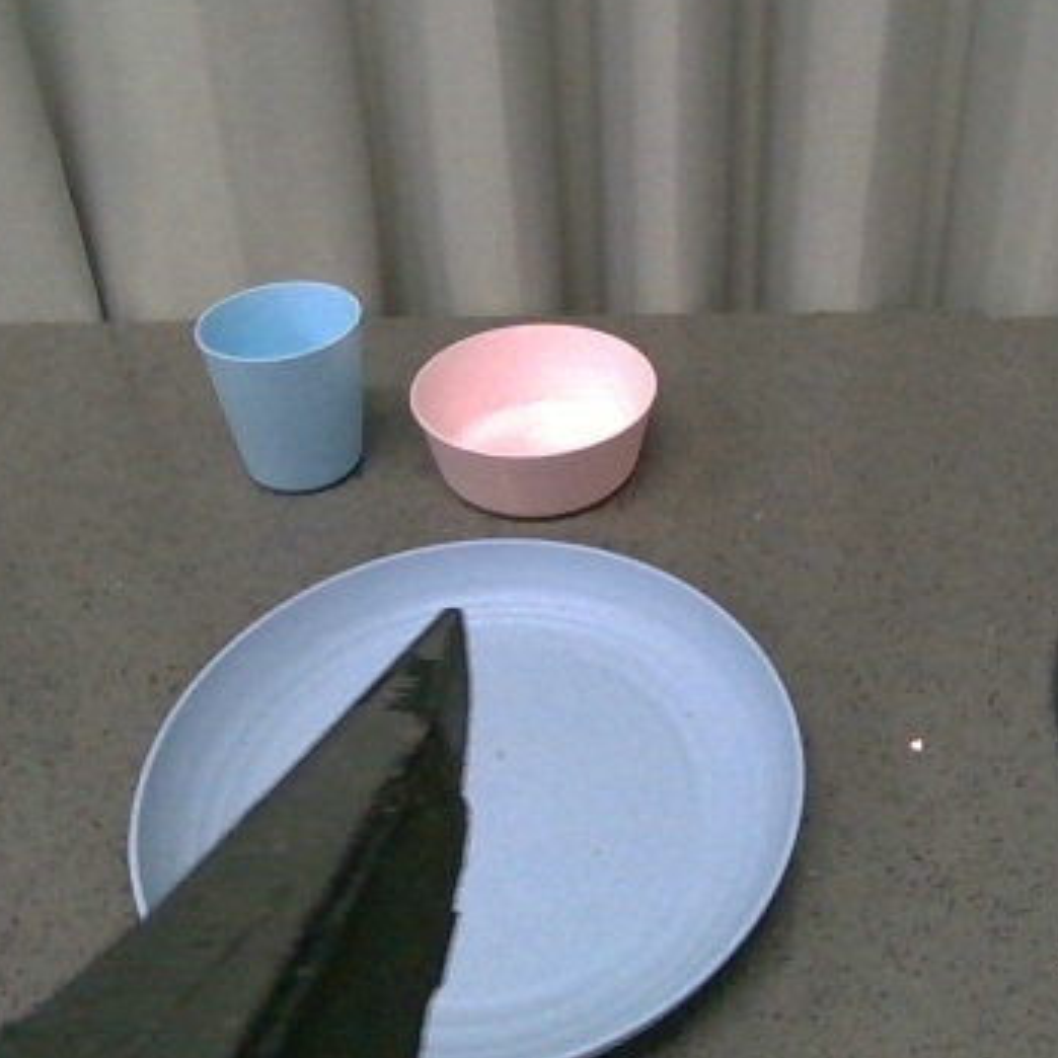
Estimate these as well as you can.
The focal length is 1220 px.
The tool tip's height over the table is 10.9 inches.
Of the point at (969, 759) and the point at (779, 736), the point at (779, 736) is higher.
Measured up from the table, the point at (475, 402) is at 0.6 inches.
